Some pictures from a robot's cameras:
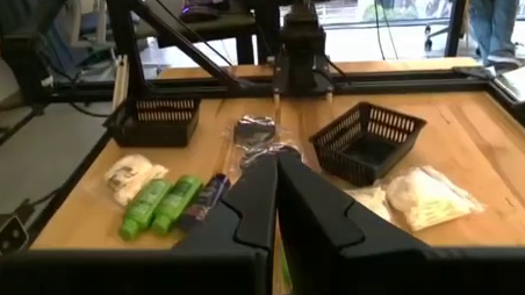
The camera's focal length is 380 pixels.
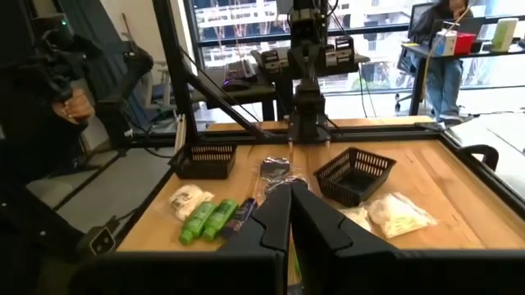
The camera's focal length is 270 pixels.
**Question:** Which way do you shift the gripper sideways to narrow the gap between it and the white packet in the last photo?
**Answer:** Right

